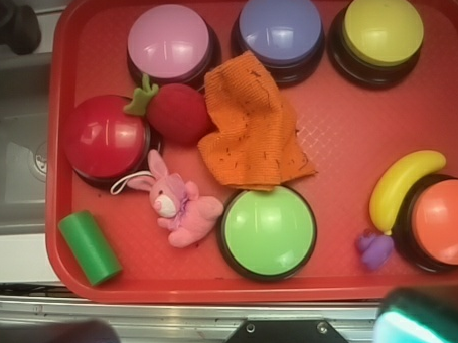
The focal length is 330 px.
Question: Is the width of the green button located at (269, 231) too great for fingers that open to 13 cm? True or false?
Answer: false

Question: The orange button located at (452, 221) is fixed in place; which horizontal direction should the green button located at (269, 231) be shifted to reach it?
Answer: right

Question: Pick the orange button located at (452, 221) as your reference: is the cloth located at (253, 127) to the left or to the right in the frame?
Answer: left

Question: The blue button located at (280, 26) is the target. Which way does the orange button located at (452, 221) have to move in the image to reach it, right or left?
Answer: left

Question: For the orange button located at (452, 221) to reach the blue button located at (280, 26), which vertical direction in the image does it need to move?
Answer: up

Question: Which direction on screen, down or up, brings the cloth located at (253, 127) to the blue button located at (280, 26)?
Answer: up

Question: In the image, is the cloth located at (253, 127) down or up with respect to the green button located at (269, 231)?
Answer: up

